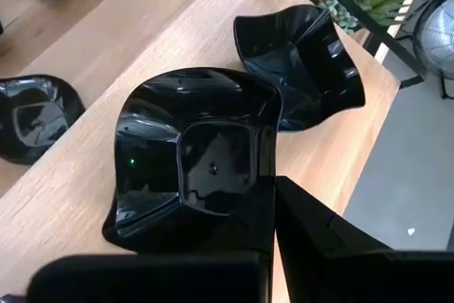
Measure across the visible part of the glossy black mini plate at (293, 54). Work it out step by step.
Real size ≈ 8.4 cm
Edge pixels: (273, 13), (326, 118)
Size in pixels = √((326 − 273)² + (118 − 13)²) = 118 px
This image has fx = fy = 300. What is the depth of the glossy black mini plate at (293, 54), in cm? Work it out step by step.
Depth = focal length × real size / size in pixels = 300 × 8.4 / 118 = 21.4 cm
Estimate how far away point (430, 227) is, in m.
1.589
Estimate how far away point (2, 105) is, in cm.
27.1
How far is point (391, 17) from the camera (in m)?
0.405
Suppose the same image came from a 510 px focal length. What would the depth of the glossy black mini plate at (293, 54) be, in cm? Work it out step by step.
Depth = focal length × real size / size in pixels = 510 × 8.4 / 118 = 36.3 cm
